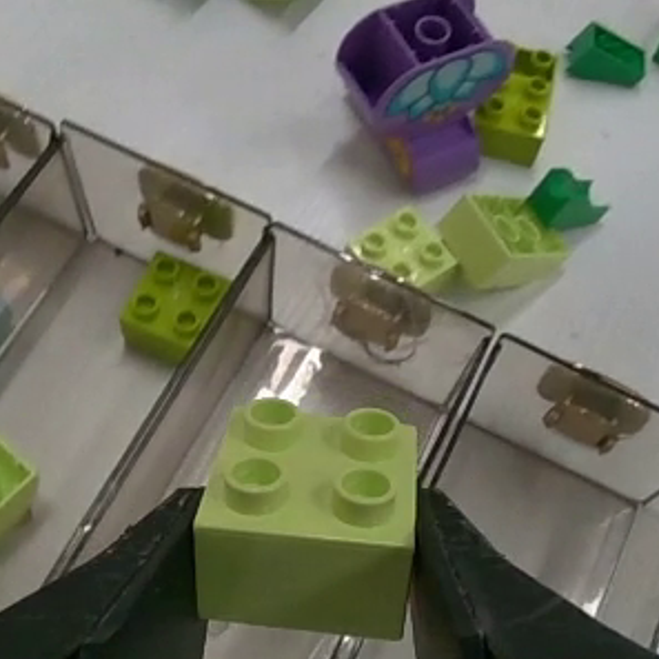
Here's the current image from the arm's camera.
Which object is smaller, the yellow-green two-by-two studded brick at pixel (305,522) or the purple lego at pixel (418,61), in terms of real physical size? Return JSON.
=> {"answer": "yellow-green two-by-two studded brick"}
Horizontally in the photo, is the path from the yellow-green two-by-two studded brick at pixel (305,522) to the purple lego at pixel (418,61) to the right or to the left? Return JSON.
=> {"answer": "right"}
Image-space vertical direction needed to move the purple lego at pixel (418,61) onto the yellow-green two-by-two studded brick at pixel (305,522): up or down? Return JSON.
=> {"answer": "down"}
Camera-relative depth: does the yellow-green two-by-two studded brick at pixel (305,522) move closer or farther to get to the purple lego at pixel (418,61)? Return JSON.
=> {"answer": "farther"}
